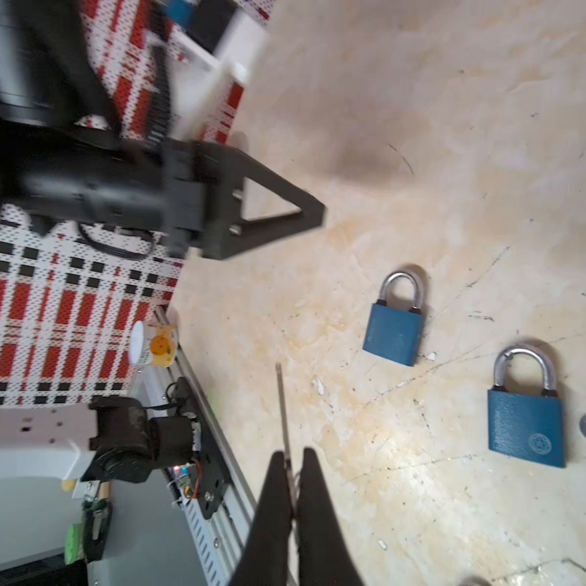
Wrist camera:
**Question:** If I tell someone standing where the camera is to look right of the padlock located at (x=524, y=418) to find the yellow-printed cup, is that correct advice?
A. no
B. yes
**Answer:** A. no

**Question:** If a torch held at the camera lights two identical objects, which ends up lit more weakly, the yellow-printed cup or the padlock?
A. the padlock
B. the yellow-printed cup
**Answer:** B. the yellow-printed cup

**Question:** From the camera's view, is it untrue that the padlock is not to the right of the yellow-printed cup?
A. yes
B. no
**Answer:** A. yes

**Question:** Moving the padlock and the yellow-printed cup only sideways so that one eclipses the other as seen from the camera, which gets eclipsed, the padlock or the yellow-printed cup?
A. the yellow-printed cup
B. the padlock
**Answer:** A. the yellow-printed cup

